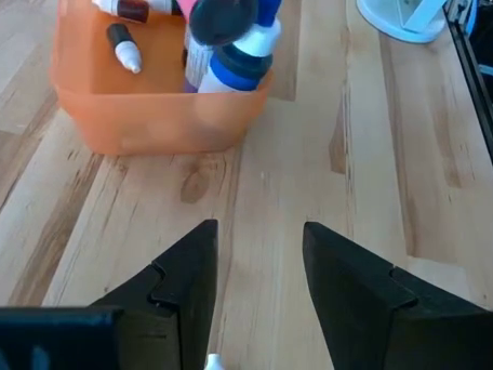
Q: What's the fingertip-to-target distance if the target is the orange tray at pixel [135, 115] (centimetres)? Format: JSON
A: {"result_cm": 13.1}
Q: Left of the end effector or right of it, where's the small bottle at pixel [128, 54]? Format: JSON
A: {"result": "left"}
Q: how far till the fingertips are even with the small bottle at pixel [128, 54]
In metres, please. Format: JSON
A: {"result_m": 0.196}
